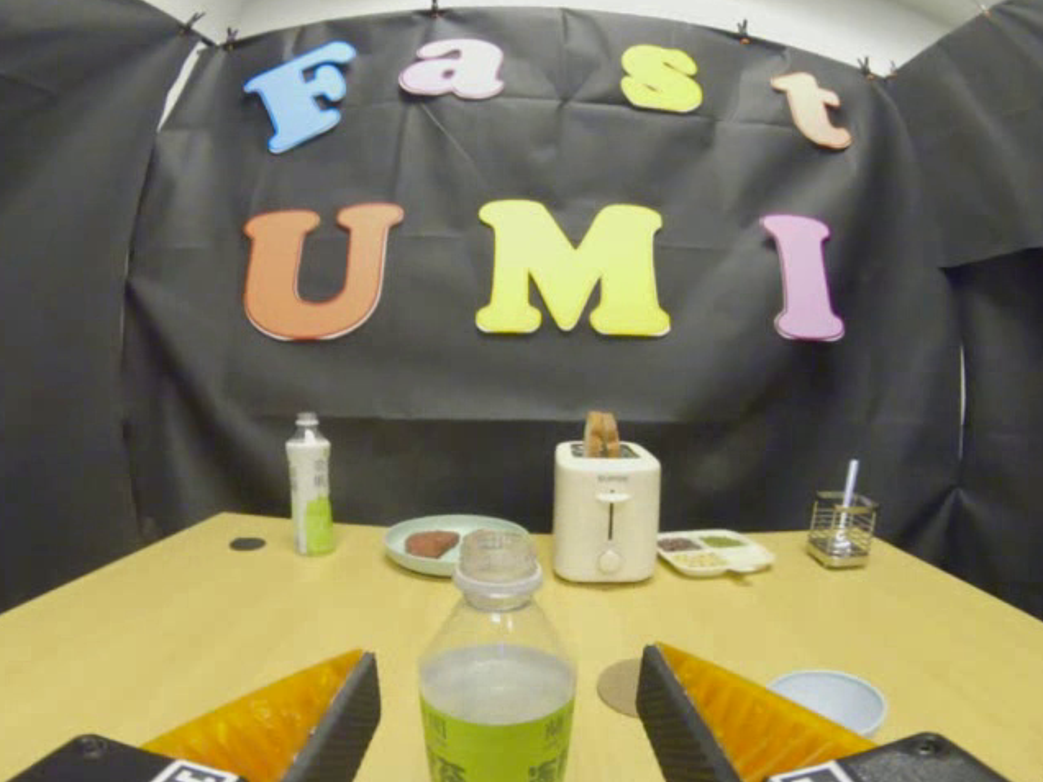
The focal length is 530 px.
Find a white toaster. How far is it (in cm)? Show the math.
Pixel: (609, 489)
Edge pixels: (555, 510), (658, 513)
Apparent size = √((658 - 555)² + (513 - 510)²) = 103 px
Physical size ≈ 12.1 cm
Depth = focal length × physical size / apparent size = 530 × 12.1 / 103 = 62.3 cm
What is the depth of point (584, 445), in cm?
71.1
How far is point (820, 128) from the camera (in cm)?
86.8
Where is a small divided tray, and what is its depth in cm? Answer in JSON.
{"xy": [710, 550], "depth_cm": 68.9}
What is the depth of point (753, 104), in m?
0.878
